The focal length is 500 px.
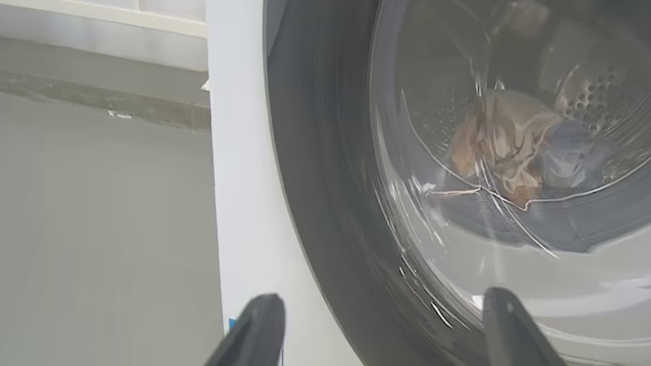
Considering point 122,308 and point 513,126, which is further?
point 122,308

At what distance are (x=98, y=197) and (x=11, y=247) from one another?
0.182 m

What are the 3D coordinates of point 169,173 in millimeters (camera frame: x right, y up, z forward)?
(-326, 17, 1119)

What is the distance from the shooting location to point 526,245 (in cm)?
46.1

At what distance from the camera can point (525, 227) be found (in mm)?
463

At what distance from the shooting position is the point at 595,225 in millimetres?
438

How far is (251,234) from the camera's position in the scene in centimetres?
51.2

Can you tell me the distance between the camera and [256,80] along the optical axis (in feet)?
1.413

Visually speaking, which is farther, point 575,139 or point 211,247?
point 211,247

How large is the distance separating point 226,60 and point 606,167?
37.2 cm

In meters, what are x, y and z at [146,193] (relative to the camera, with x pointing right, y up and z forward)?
(-0.347, -0.022, 1.037)

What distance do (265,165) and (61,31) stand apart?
112.1 centimetres

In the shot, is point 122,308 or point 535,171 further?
point 122,308

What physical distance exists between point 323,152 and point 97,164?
86.0 cm

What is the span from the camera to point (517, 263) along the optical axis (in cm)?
46.1

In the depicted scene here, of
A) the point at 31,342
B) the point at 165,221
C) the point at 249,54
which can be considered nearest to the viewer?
the point at 249,54

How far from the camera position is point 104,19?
1.235 m

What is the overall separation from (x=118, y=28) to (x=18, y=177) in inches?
17.96

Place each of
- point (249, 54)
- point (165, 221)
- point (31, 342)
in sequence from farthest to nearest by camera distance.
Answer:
point (165, 221), point (31, 342), point (249, 54)

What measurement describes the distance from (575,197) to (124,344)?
23.98 inches

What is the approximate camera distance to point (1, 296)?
77.3cm

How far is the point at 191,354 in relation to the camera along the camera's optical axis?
692 mm

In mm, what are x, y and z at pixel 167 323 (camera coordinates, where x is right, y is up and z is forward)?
(-223, -203, 739)
